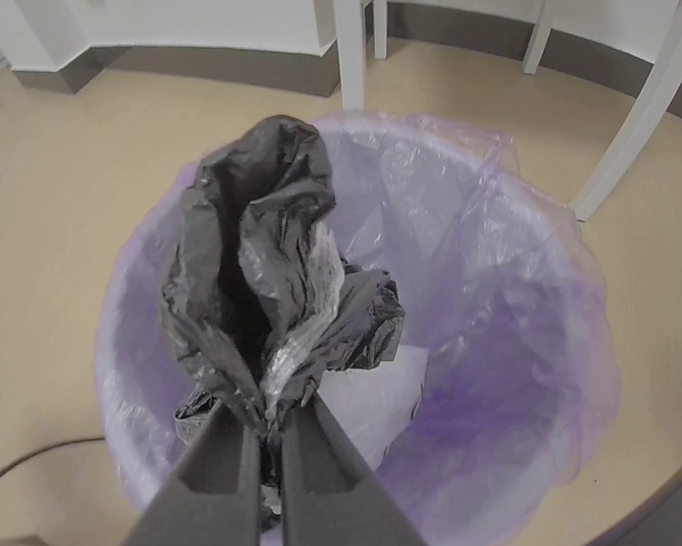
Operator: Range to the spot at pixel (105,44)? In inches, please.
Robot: The spot at pixel (105,44) sits about 23.0in away.
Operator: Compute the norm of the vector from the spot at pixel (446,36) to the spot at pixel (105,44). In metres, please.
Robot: About 0.925m apart.
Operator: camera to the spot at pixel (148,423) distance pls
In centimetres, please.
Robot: About 12.5cm.
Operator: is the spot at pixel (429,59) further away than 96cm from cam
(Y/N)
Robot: N
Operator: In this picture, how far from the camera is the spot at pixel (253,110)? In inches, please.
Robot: It's about 21.5in away.
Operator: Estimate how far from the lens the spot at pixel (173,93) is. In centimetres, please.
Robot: Estimated at 59.0cm.
